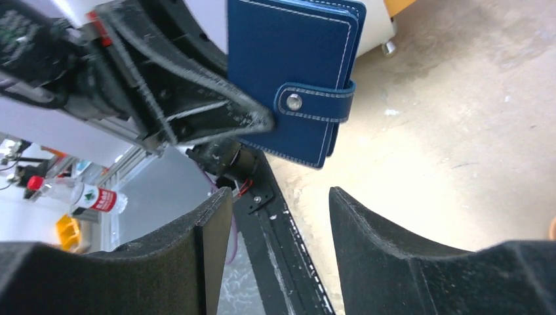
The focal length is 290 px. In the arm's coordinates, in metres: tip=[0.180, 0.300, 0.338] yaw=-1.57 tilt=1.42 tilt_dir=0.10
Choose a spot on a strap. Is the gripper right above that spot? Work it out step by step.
Strap: at (303, 101)
Spot straight below the gripper: (407, 267)
Offset right in the image ≈ 0.017 m (measured parallel to the ground, though from here the point appears left of the landing spot)
Offset up in the image ≈ 0.053 m
Image right, in the arm's axes = (cos(yaw), sin(yaw)) = (cos(-1.57), sin(-1.57)) = (0.001, -1.000)
Image up, in the arm's axes = (-sin(yaw), cos(yaw)) = (1.000, 0.001)
Move = offset right × image right + offset up × image up = 0.017 × (0.001, -1.000) + 0.053 × (1.000, 0.001) = (0.053, -0.017) m
Goal = tip + move = (0.180, 0.300) + (0.053, -0.017) = (0.233, 0.283) m
Length of the move = √(0.053² + (-0.017)²) = 0.056 m
Lined up (within 0.02 m)? 0.056 ≥ 0.02, so no
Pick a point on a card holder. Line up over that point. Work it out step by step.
Card holder: at (294, 37)
Spot straight below the gripper: (407, 267)
Offset right in the image ≈ 0.027 m (measured parallel to the ground, though from here the point appears left of the landing spot)
Offset up in the image ≈ 0.072 m
Image right, in the arm's axes = (cos(yaw), sin(yaw)) = (cos(-1.57), sin(-1.57)) = (0.001, -1.000)
Image up, in the arm's axes = (-sin(yaw), cos(yaw)) = (1.000, 0.001)
Move = offset right × image right + offset up × image up = 0.027 × (0.001, -1.000) + 0.072 × (1.000, 0.001) = (0.072, -0.027) m
Goal = tip + move = (0.180, 0.300) + (0.072, -0.027) = (0.252, 0.273) m
Length of the move = √(0.072² + (-0.027)²) = 0.077 m
Lined up to begin with (within 0.02 m)? 0.077 ≥ 0.02, so no
